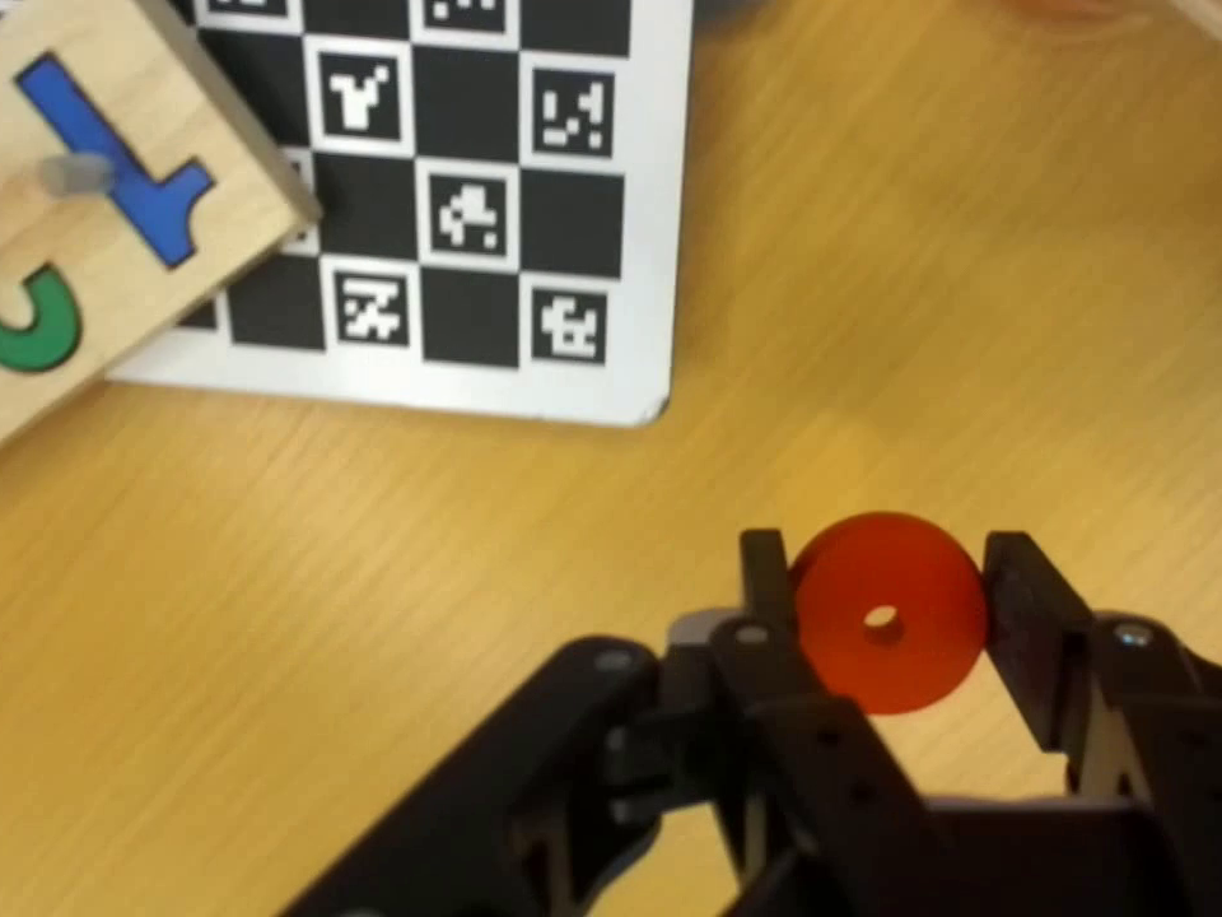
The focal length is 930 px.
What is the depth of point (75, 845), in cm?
25.3
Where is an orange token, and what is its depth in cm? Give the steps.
Location: (903, 587)
Edges: (871, 512), (911, 711)
Size in pixels = √((911 − 871)² + (711 − 512)²) = 203 px
Real size ≈ 3.6 cm
Distance = focal length × real size / size in pixels = 930 × 3.6 / 203 = 16.5 cm
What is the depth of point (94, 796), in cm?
24.8
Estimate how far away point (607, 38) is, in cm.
16.6
